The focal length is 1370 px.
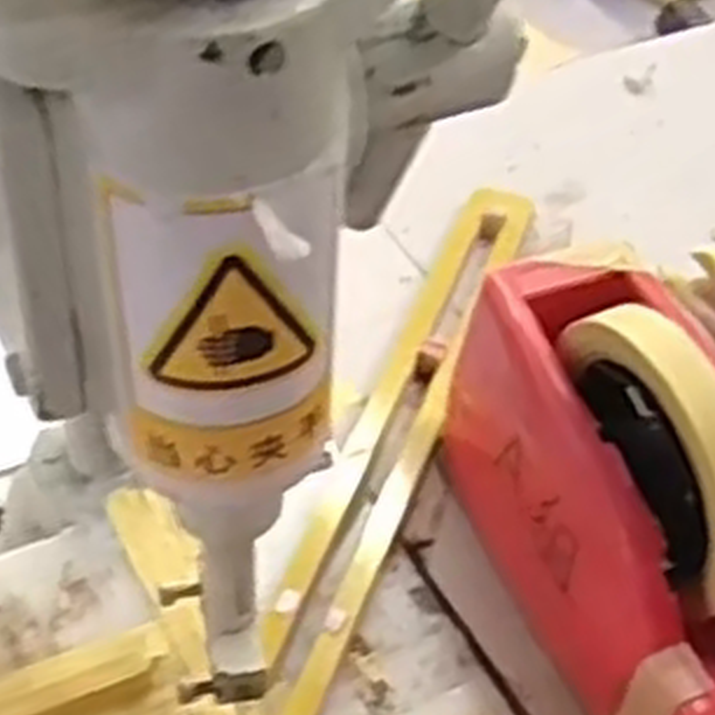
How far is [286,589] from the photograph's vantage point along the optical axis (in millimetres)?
474

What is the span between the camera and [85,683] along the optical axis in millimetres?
451

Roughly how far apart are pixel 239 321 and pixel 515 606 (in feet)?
0.742

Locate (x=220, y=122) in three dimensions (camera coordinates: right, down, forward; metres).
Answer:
(-0.026, -0.044, 0.259)

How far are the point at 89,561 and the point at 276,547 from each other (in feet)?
0.223

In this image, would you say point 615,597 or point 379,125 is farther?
point 615,597

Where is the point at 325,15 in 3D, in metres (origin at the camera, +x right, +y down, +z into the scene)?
(-0.006, -0.064, 0.257)

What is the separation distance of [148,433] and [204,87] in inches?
4.03

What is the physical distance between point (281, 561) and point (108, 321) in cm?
19.8

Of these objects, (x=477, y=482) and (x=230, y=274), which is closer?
(x=230, y=274)

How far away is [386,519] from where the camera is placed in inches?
19.95

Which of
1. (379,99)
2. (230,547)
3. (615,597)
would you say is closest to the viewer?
(379,99)

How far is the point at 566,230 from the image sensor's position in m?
0.629

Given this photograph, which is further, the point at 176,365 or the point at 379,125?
the point at 379,125

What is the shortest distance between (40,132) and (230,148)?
0.127ft

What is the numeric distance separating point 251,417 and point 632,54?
46.6cm

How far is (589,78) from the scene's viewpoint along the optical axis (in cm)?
71.4

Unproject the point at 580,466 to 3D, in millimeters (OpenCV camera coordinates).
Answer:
(71, 34, 432)

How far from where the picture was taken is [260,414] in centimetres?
32.1

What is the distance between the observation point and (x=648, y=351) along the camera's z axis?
0.407 m

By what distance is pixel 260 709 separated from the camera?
1.464 ft

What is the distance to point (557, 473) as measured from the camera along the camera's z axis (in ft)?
1.442

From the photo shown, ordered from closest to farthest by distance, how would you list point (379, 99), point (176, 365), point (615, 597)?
point (176, 365)
point (379, 99)
point (615, 597)
